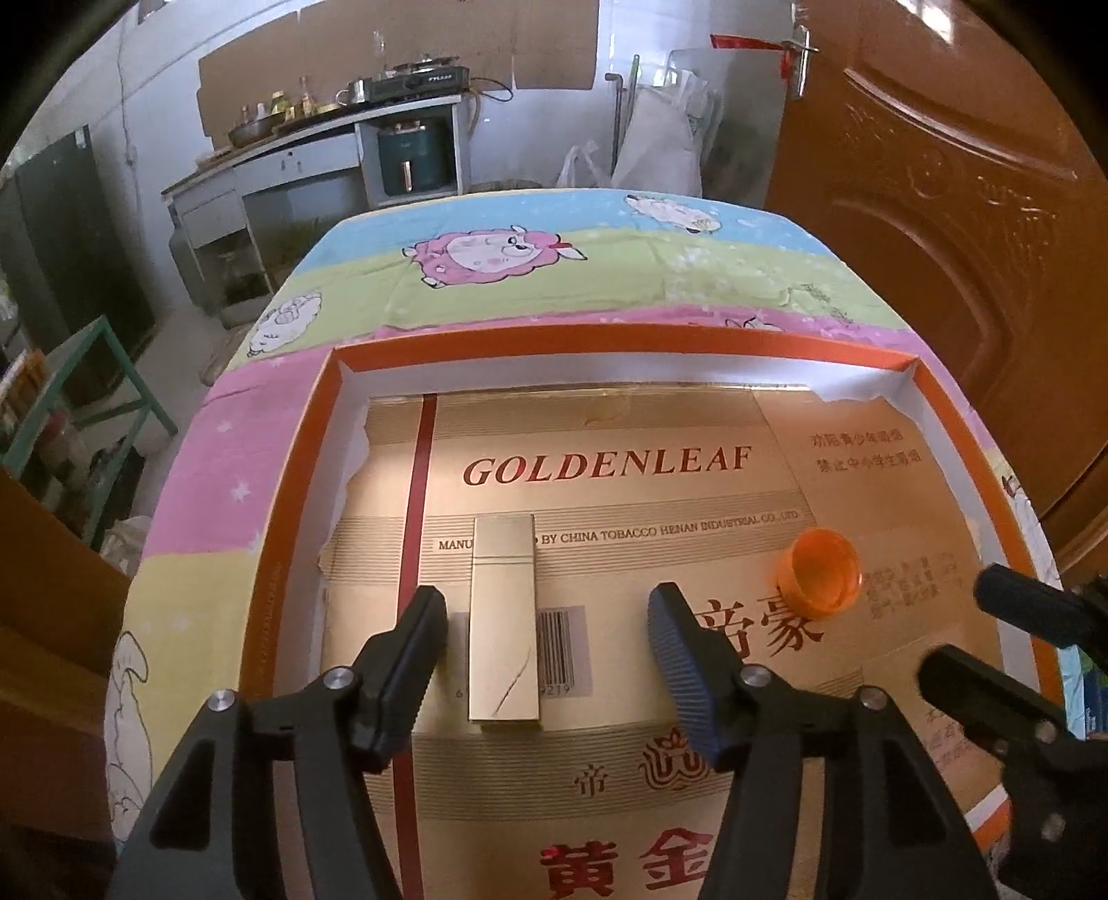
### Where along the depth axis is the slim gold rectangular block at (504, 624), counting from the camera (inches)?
Roughly 4.0 inches

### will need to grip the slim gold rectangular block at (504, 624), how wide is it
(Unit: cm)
Roughly 1.7 centimeters

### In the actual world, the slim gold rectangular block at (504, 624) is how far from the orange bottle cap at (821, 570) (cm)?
Roughly 10.5 centimeters

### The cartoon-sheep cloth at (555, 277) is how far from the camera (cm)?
Roughly 24.8 centimeters

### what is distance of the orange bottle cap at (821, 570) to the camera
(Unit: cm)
Roughly 12.0 centimeters

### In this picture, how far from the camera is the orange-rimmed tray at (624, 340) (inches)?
Roughly 6.4 inches

